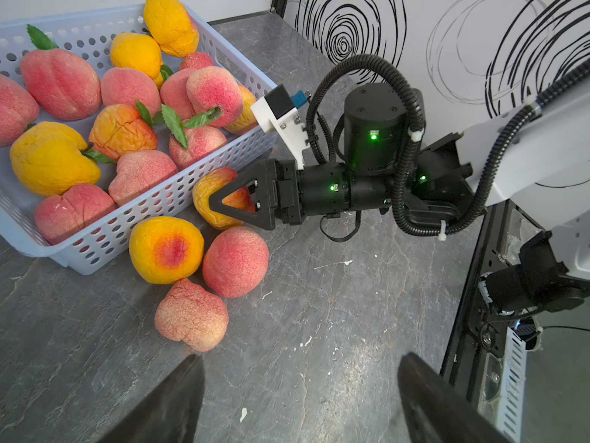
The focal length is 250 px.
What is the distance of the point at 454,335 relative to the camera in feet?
1.24

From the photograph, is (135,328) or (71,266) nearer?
(71,266)

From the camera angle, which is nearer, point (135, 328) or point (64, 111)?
point (135, 328)

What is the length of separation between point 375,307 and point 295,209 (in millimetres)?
199

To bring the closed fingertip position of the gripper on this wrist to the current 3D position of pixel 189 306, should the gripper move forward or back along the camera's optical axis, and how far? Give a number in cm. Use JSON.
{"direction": "forward", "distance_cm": 13.7}

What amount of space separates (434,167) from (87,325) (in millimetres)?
377

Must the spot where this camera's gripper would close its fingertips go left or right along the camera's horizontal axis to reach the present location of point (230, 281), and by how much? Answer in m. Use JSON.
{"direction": "left", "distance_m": 0.068}

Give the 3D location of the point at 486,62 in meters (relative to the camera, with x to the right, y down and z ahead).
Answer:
(0.400, -0.308, 0.509)

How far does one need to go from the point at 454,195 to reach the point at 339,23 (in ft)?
2.00

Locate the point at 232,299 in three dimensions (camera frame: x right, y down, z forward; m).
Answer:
(-0.075, 0.088, 0.301)

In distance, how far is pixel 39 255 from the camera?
0.631 ft

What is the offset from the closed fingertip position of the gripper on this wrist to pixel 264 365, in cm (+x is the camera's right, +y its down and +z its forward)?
(-3.7, 10.1, 18.5)

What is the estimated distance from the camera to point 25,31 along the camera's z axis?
0.29 metres

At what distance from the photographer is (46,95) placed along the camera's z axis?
292 millimetres

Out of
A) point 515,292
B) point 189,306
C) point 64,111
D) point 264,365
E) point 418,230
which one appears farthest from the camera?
point 515,292

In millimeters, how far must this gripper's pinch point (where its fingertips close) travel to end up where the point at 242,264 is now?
169

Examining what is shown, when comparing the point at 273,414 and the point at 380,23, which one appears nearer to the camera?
the point at 273,414

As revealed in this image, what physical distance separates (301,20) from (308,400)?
827 millimetres

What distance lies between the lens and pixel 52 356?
0.23 meters

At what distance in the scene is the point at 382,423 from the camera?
29.0cm

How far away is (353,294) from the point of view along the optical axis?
35.6 centimetres

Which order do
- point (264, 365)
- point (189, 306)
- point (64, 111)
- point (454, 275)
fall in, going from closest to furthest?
1. point (189, 306)
2. point (264, 365)
3. point (64, 111)
4. point (454, 275)

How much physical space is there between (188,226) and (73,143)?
148 mm

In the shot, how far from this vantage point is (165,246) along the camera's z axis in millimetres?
242

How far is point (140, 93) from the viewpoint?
0.32 m

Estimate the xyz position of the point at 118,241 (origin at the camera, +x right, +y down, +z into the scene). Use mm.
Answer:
(-184, 20, 264)

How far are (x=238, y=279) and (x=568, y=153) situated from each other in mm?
303
